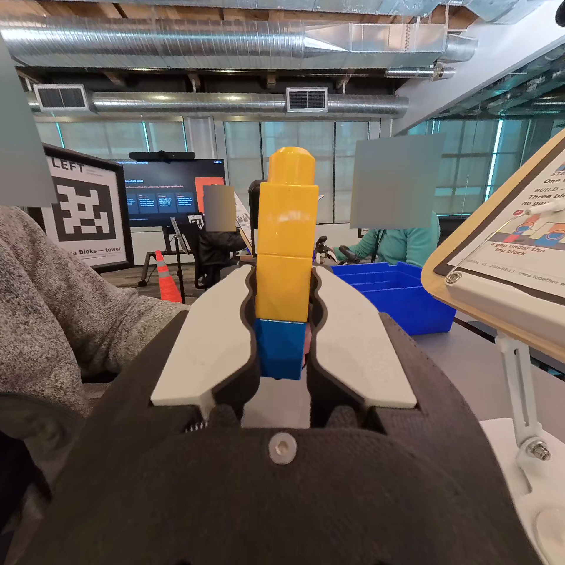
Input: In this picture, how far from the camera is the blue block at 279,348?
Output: 14.1 cm
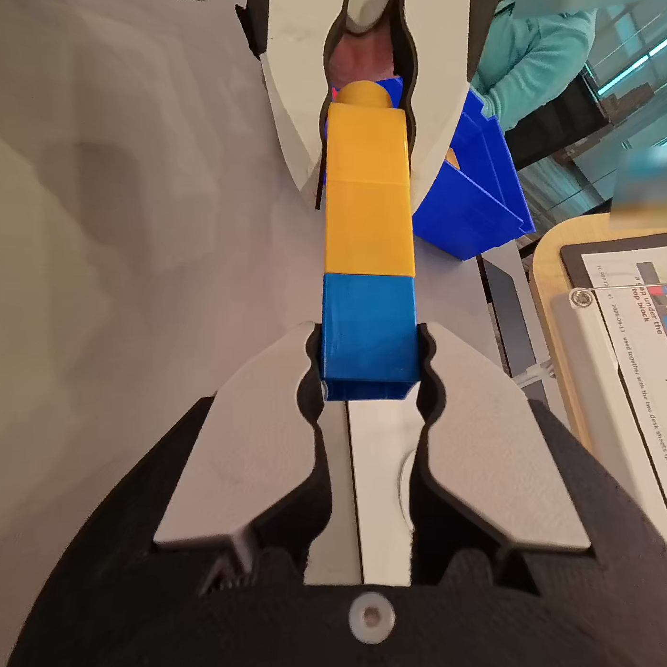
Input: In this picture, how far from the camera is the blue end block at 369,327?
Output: 12.3 cm
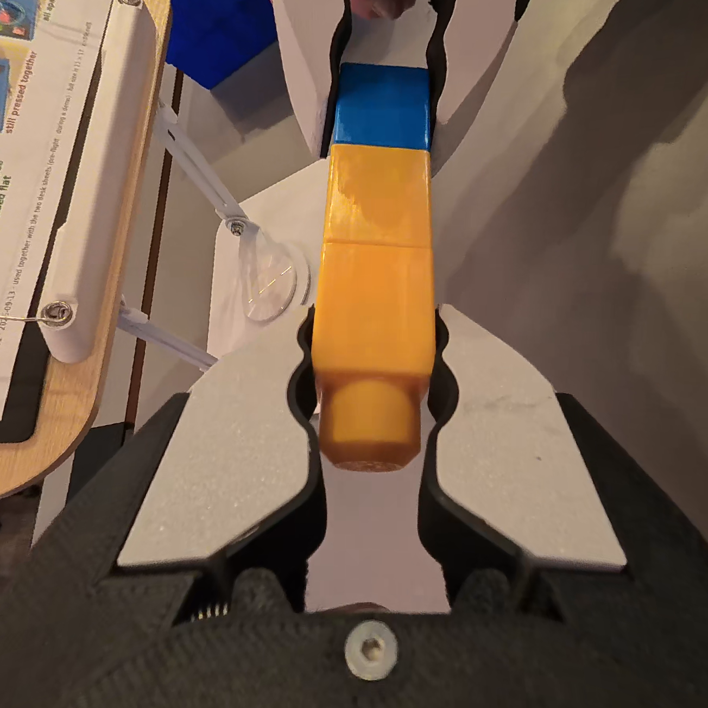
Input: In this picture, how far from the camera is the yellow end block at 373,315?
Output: 11.2 cm
